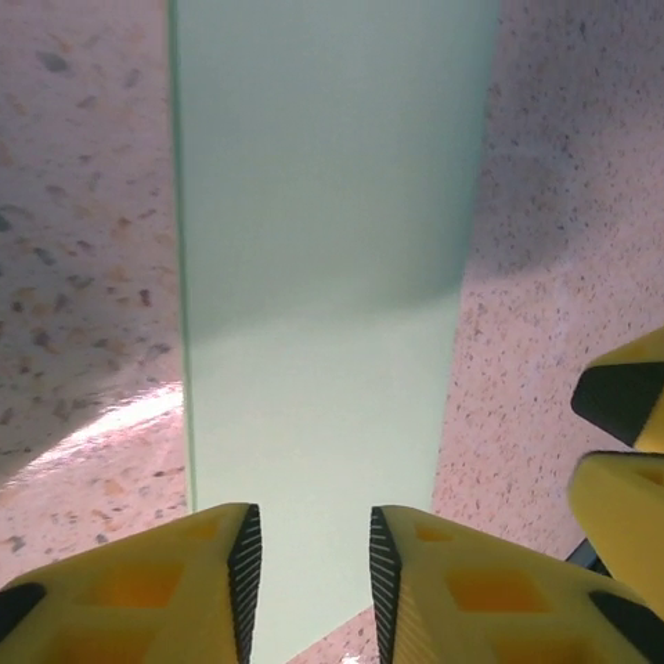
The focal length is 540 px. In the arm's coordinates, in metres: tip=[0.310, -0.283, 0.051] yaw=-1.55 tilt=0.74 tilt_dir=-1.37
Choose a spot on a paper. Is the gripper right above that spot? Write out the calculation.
Paper: at (323, 277)
Where the gripper would land: (194, 435)
Gap right in the picture ≈ 0.039 m
Gap up in the picture ≈ 0.030 m
Picture right, in the arm's axes = (cos(yaw), sin(yaw)) = (cos(-1.55), sin(-1.55)) = (0.021, -1.000)
Picture up, in the arm's axes = (-sin(yaw), cos(yaw)) = (1.000, 0.021)
Move = gap right × picture right + gap up × picture up = 0.039 × (0.021, -1.000) + 0.030 × (1.000, 0.021) = (0.031, -0.038) m
New position = tip + move = (0.310, -0.283) + (0.031, -0.038) = (0.341, -0.321) m
Length of the move = √(0.031² + (-0.038)²) = 0.049 m
Lined up (within 0.02 m)? 0.049 ≥ 0.02, so no
